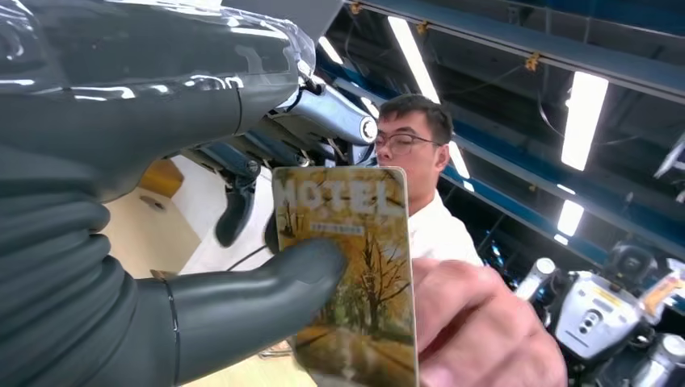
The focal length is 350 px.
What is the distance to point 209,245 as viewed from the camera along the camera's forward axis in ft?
1.706

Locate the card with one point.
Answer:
[347,273]
